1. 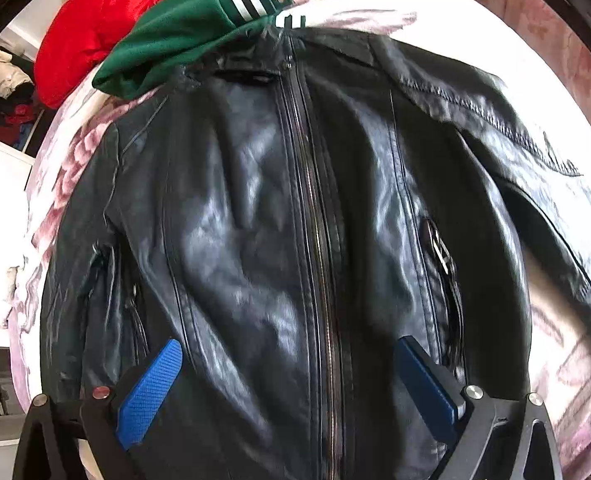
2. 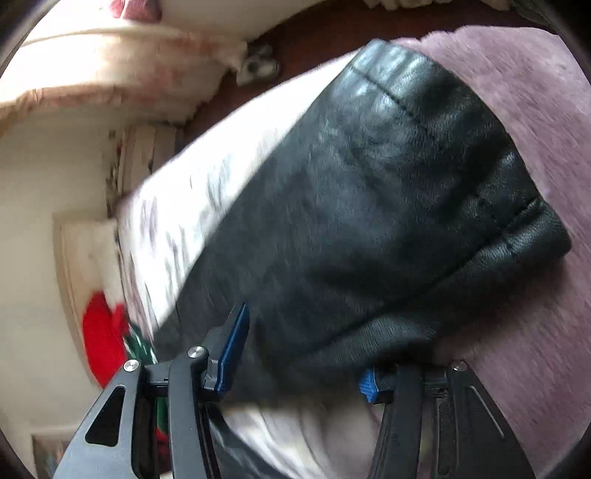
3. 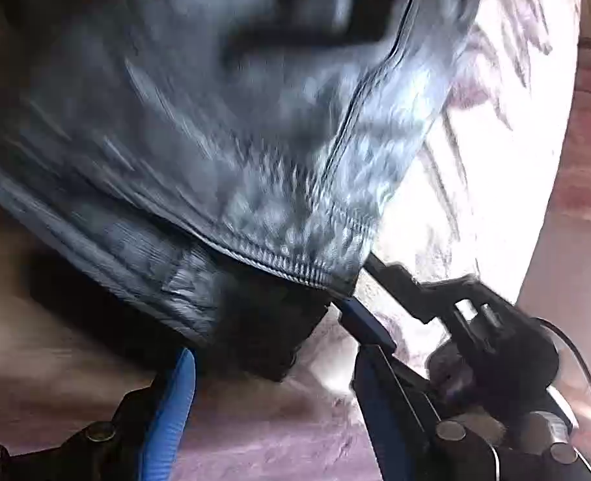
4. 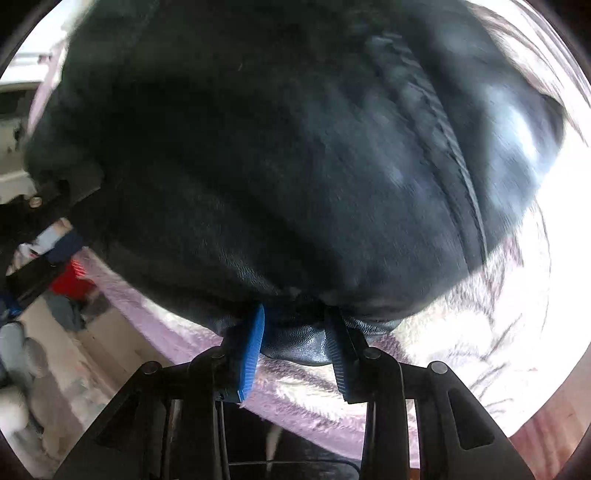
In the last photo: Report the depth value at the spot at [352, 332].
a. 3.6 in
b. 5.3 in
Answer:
a
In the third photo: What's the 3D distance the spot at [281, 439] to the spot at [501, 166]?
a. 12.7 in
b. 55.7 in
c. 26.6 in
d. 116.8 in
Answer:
a
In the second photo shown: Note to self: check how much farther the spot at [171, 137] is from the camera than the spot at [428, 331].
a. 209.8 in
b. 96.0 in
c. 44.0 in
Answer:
c
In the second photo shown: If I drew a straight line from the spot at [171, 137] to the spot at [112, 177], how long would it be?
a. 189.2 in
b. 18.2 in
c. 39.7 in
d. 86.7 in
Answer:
b
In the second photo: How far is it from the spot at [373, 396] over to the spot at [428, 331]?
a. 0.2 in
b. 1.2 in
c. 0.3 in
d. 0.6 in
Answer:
b
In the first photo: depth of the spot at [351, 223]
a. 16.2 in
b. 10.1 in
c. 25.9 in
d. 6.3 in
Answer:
d
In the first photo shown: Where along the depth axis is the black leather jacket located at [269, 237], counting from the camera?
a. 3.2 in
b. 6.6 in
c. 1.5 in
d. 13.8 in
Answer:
b
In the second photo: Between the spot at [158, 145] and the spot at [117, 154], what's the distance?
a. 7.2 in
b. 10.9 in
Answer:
b
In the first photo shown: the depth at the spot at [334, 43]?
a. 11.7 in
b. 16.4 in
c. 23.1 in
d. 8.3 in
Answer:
d
